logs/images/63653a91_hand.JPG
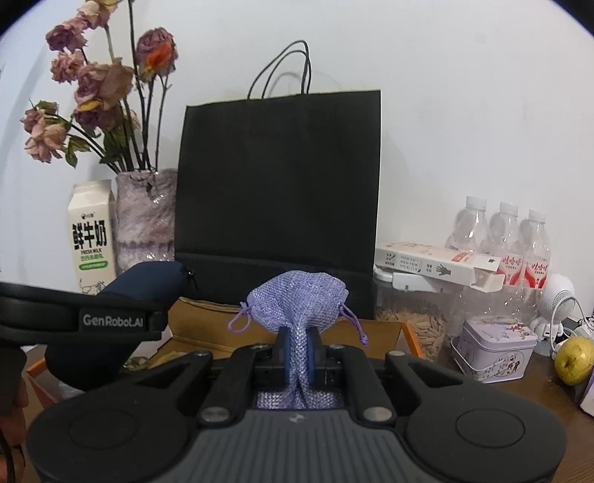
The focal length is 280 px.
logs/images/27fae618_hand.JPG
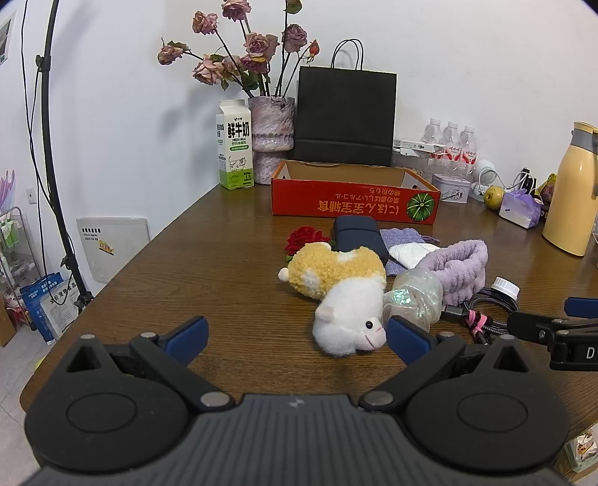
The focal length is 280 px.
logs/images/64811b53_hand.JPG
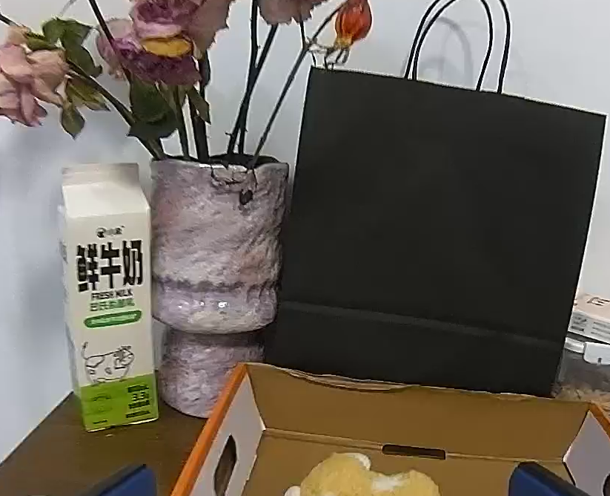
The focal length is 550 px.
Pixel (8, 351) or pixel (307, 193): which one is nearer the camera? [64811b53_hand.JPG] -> The nearer one is pixel (307, 193).
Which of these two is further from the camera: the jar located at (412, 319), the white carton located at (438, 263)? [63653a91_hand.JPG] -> I think the jar.
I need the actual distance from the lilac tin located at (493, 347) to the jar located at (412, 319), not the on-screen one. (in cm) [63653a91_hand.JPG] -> Just about 11.5 cm.
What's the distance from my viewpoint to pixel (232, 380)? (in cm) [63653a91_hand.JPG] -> Roughly 7.1 cm from the viewpoint.
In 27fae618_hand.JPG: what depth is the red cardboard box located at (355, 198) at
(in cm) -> Approximately 50.7 cm.
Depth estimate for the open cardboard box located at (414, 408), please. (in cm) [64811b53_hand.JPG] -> Its depth is about 47.1 cm.
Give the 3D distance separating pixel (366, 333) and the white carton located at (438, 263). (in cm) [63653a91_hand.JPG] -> Close to 11.4 cm.
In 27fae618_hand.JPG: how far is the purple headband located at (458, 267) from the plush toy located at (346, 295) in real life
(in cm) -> They're about 12.7 cm apart.
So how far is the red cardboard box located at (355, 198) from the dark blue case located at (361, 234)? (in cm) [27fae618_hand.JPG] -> The distance is about 13.4 cm.
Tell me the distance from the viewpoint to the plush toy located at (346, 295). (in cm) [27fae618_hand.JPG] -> 23.5 cm or so.
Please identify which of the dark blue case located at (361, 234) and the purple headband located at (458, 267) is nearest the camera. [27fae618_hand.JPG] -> Looks like the purple headband.
